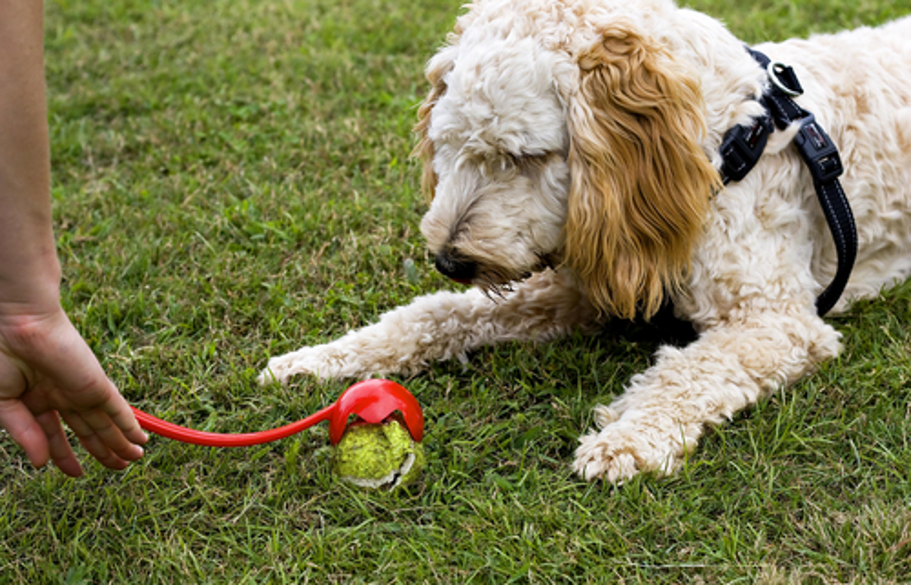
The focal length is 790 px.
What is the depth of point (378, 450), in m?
2.713
